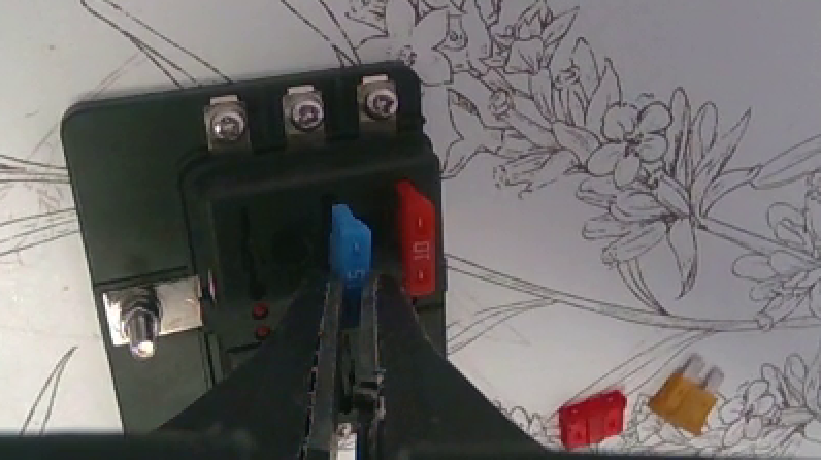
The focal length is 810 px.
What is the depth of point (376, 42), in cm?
16.5
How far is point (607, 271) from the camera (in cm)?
20.2
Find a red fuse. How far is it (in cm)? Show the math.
Location: (588, 419)
Edges: (560, 430), (623, 411)
Size in the image = √((623 - 560)² + (430 - 411)²) = 66 px
Physical size ≈ 1.8 cm
Distance = focal length × physical size / size in the image = 810 × 1.8 / 66 = 22.1 cm
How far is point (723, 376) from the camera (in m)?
0.228
